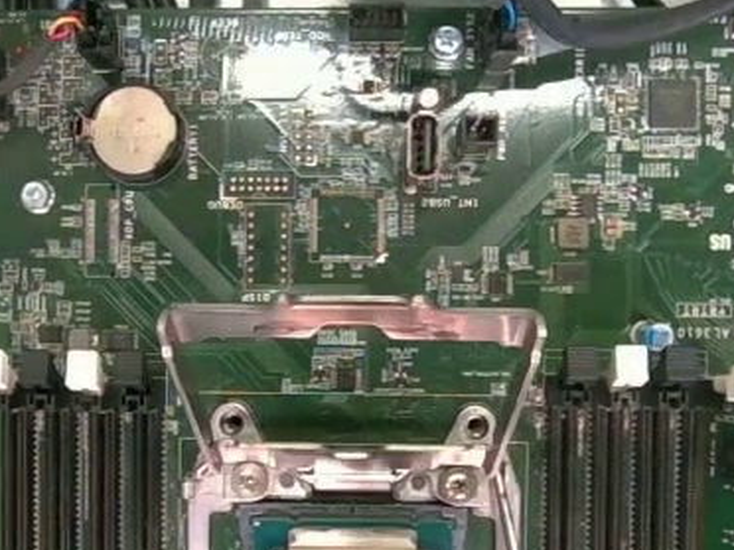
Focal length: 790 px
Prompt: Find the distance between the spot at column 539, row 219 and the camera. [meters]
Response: approximately 0.182 m

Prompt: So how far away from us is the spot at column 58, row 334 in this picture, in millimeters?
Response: approximately 178 mm

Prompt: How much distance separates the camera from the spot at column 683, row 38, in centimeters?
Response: approximately 18.6 cm

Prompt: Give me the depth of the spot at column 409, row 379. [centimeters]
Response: approximately 17.8 cm

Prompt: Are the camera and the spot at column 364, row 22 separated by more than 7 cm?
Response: yes

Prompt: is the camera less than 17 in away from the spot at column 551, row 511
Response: yes

